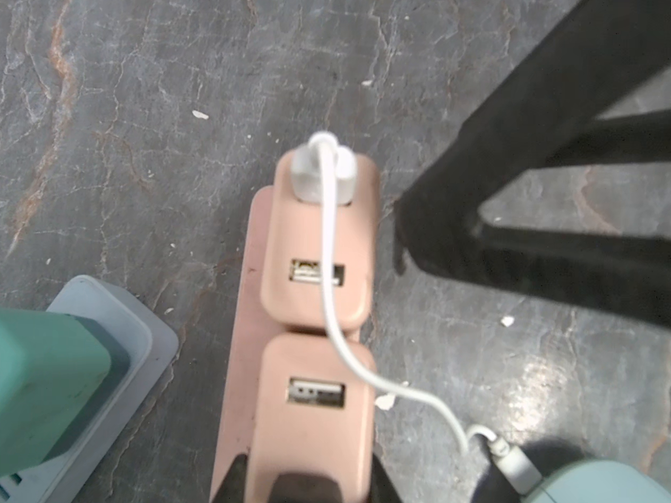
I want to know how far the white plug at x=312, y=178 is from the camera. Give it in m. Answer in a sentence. From the lens, the white plug at x=312, y=178 is about 0.075 m away.
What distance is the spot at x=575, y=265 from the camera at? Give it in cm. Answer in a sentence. From the lens, the spot at x=575, y=265 is about 5.6 cm away.
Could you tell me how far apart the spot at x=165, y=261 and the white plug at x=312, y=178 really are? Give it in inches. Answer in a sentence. Measured point to point, the spot at x=165, y=261 and the white plug at x=312, y=178 are 4.5 in apart.
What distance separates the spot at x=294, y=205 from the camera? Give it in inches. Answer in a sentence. The z-distance from the camera to the spot at x=294, y=205 is 3.2 in.
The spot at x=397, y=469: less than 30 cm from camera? yes
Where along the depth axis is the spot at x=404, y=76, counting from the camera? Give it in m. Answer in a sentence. Relative to the camera, the spot at x=404, y=76 sits at a depth of 0.176 m.
